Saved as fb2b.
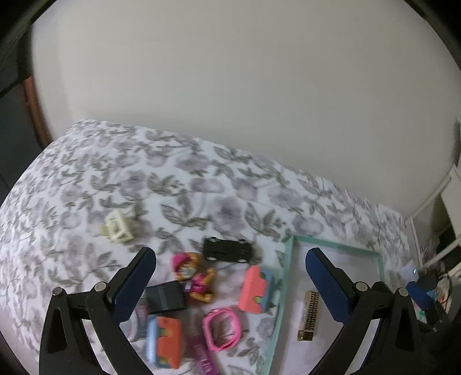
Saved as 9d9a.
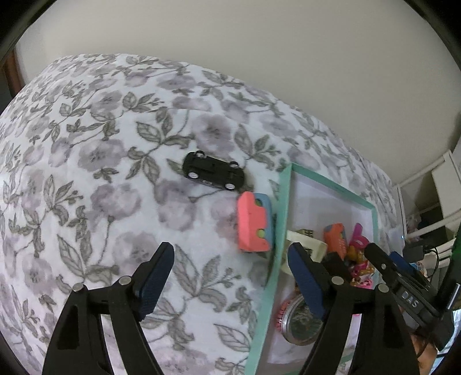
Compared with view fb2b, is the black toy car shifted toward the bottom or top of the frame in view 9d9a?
Top.

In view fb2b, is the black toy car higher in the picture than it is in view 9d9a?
No.

